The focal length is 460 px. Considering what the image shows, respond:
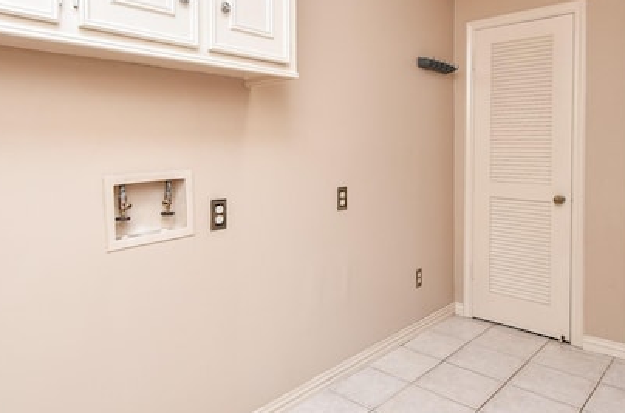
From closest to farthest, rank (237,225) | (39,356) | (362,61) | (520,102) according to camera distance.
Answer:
(39,356), (237,225), (362,61), (520,102)

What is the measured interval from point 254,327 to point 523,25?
101 inches

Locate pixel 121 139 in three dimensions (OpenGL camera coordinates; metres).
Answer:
(-0.67, 0.23, -1.57)

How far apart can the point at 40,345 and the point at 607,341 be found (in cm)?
304

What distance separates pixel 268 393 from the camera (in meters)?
2.21

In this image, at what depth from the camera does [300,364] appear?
7.75 ft

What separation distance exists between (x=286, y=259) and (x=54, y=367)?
3.43 ft

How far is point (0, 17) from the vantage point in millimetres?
1046

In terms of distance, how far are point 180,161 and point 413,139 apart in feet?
5.65

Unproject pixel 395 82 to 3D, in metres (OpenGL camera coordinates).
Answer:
(0.51, 0.76, -2.78)

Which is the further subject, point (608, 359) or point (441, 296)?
point (441, 296)

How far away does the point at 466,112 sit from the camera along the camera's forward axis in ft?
10.8

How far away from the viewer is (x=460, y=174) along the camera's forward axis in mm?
3401

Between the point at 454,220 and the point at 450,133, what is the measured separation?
2.10 ft

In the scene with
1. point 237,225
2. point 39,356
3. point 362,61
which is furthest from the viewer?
point 362,61

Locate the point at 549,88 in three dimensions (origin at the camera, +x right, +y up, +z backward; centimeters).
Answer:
(153, 76, -295)

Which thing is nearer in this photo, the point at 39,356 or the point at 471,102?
the point at 39,356

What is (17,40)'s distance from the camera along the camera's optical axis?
118cm

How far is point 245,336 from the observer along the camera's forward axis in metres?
2.07

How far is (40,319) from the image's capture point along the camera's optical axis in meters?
1.45

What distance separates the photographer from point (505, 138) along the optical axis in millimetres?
3174

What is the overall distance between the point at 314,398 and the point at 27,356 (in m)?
1.40

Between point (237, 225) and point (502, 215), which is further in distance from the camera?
point (502, 215)
